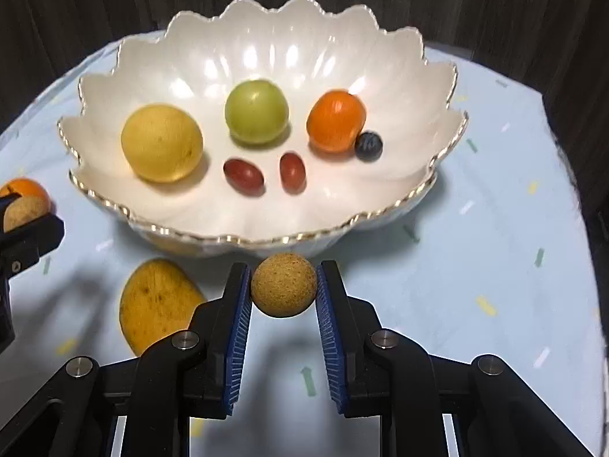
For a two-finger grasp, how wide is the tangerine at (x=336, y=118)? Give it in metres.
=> 0.036
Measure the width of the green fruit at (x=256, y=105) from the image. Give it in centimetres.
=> 4.6
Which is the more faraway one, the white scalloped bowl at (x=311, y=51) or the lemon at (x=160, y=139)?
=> white scalloped bowl
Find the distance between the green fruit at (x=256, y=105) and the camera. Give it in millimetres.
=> 246
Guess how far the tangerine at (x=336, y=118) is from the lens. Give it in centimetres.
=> 23.4
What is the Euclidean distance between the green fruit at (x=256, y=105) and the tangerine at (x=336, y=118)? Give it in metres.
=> 0.057
